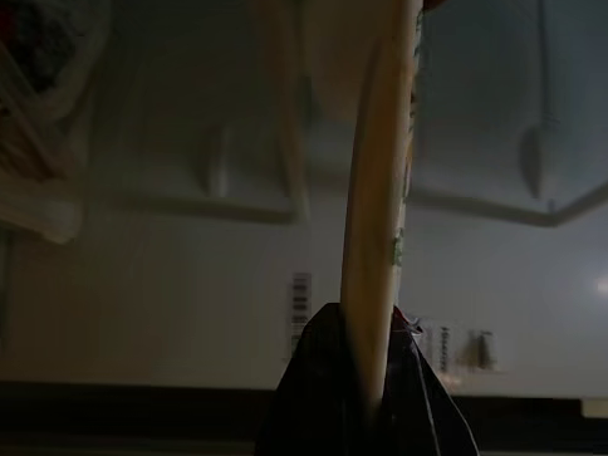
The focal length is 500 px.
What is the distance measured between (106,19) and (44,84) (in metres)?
0.09

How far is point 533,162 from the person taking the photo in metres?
0.35

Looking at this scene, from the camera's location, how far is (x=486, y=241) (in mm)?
345

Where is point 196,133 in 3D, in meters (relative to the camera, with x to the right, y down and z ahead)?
(-0.076, -0.066, 0.360)

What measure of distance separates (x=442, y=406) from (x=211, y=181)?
305 mm

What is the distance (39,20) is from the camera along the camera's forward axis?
0.31 metres

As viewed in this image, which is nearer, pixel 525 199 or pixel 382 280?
pixel 382 280

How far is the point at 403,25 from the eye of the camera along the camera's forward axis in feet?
0.22

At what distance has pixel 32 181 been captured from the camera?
1.094 feet

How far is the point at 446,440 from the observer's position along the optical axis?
6.4 centimetres

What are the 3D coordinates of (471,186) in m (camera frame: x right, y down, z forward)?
(0.118, -0.029, 0.349)

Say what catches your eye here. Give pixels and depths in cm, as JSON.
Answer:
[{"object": "plate", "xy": [380, 207], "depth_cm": 7.1}]

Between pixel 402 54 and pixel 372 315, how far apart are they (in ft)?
0.12

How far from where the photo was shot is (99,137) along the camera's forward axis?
36.7cm

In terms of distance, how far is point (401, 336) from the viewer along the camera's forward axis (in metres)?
0.07

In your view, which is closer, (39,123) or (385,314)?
(385,314)

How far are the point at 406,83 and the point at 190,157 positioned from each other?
30.7 centimetres
